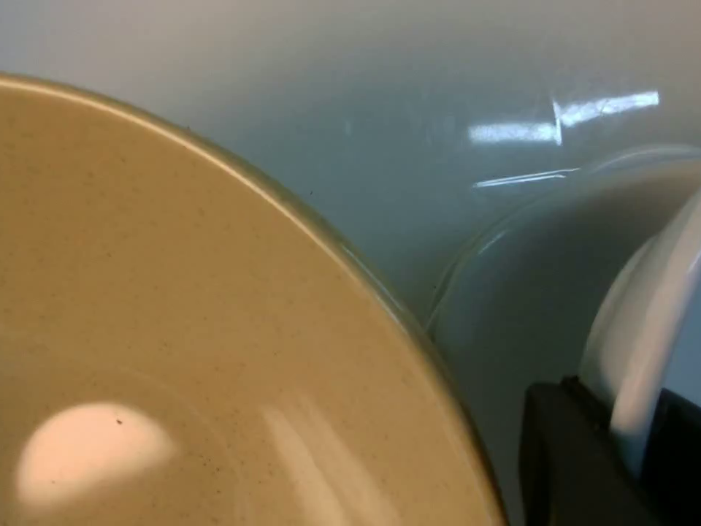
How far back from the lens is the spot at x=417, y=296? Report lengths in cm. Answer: 22.8 centimetres.
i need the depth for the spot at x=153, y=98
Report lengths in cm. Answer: 23.4 centimetres.
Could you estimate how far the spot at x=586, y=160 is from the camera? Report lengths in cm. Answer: 22.6 centimetres.
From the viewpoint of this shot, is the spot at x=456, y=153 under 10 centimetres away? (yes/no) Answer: No.
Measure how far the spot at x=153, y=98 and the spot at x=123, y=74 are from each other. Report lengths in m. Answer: 0.014 metres.
